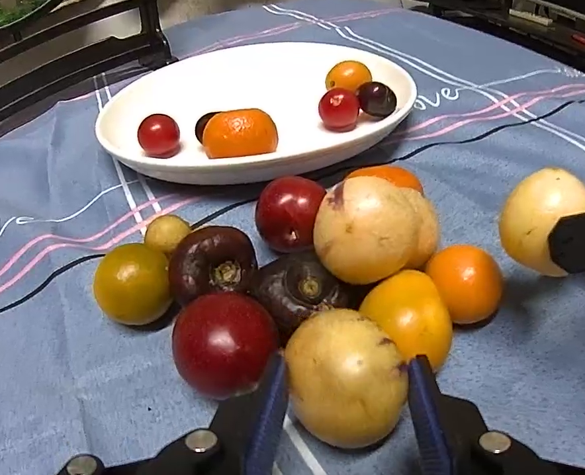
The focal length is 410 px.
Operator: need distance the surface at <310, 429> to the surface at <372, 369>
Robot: 3.1 cm.
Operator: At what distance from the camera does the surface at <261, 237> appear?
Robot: 20.4 cm.
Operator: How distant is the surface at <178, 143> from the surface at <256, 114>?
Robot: 7.6 cm.
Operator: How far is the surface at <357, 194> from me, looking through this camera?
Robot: 14.5 cm.
